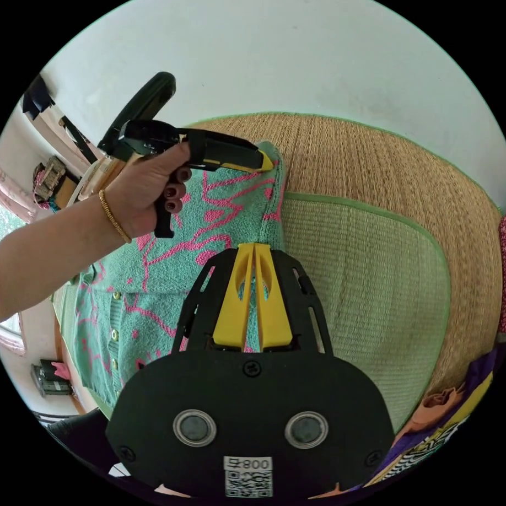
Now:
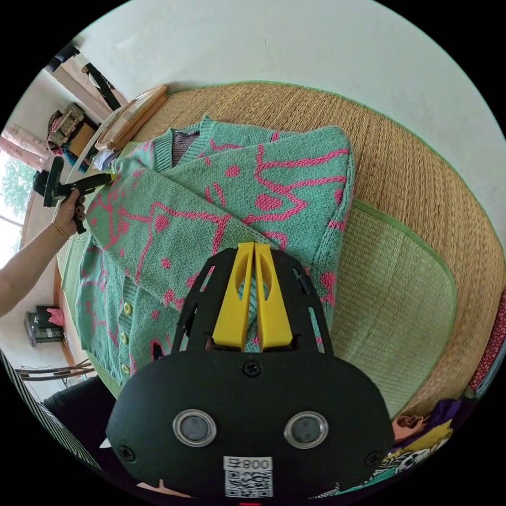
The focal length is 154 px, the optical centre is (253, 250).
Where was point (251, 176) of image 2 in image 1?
[199, 198]
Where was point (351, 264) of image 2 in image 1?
[299, 248]
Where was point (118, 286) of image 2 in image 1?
[106, 317]
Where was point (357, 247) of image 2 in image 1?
[300, 232]
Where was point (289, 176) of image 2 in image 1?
[229, 190]
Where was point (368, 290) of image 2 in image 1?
[323, 268]
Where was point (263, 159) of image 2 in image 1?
[208, 182]
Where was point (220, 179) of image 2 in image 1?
hidden
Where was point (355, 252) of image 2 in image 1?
[299, 237]
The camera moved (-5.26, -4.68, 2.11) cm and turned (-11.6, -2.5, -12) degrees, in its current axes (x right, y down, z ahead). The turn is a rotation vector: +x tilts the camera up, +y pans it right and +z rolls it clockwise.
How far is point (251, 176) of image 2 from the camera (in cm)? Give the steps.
Match in image 1: (199, 198)
Lens distortion: too large to triangulate
Depth by eye ~ 20.0 cm
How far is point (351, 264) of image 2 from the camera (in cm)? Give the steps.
Match in image 1: (299, 248)
Lens distortion: too large to triangulate
Depth by eye ~ 17.3 cm
